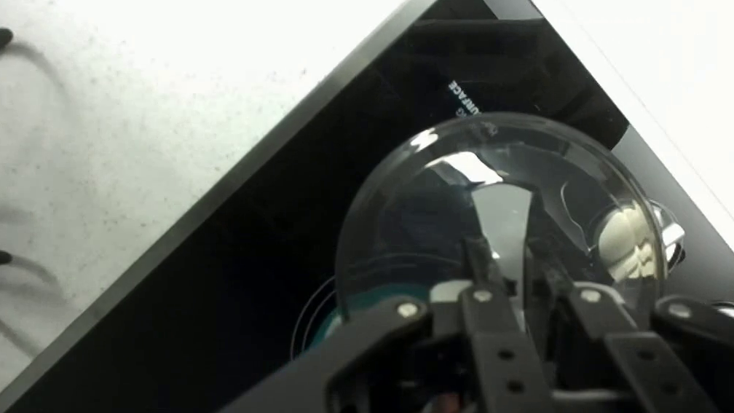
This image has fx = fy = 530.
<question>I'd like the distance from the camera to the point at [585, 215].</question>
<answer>around 16.2 centimeters</answer>
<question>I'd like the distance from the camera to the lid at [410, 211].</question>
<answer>around 17.1 centimeters</answer>
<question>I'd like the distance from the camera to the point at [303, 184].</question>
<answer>around 28.5 centimeters</answer>
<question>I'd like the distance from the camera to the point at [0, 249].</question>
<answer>around 32.8 centimeters</answer>
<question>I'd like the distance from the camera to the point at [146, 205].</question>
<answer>around 30.7 centimeters</answer>
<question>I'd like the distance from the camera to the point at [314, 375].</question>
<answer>around 10.0 centimeters</answer>
